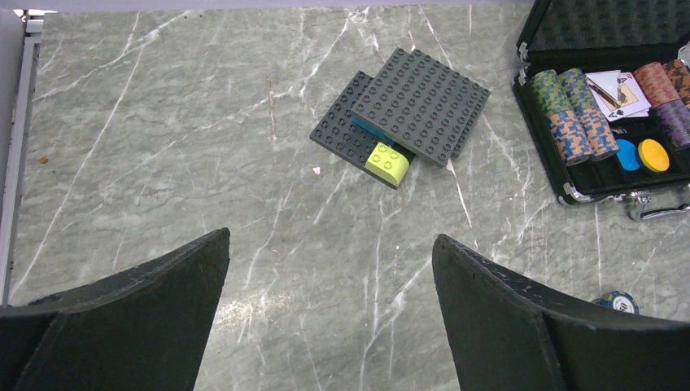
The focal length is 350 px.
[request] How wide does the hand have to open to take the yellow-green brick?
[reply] Approximately 4.9 centimeters
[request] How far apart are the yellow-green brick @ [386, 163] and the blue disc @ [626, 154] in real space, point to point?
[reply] Approximately 36.3 centimeters
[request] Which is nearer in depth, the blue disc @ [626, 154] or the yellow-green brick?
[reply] The yellow-green brick
